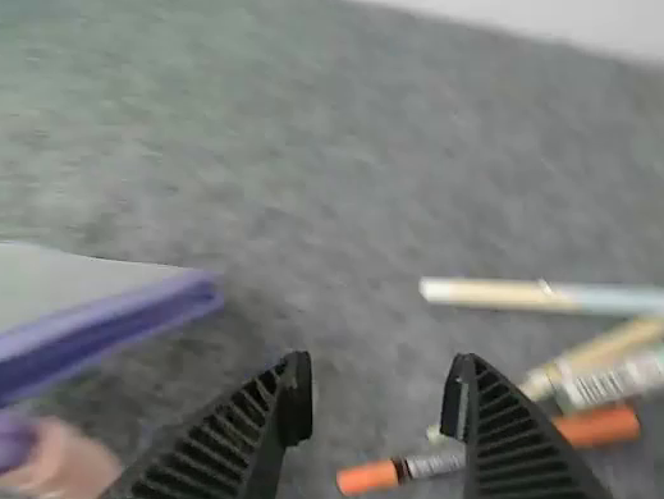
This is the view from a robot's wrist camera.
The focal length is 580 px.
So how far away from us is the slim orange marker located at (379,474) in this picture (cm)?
25.6 cm
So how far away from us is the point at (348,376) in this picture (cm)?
28.3 cm
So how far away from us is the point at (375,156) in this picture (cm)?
35.8 cm
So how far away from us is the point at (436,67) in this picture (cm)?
40.2 cm
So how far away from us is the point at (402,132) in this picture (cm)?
36.9 cm
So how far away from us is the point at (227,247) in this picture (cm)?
32.4 cm
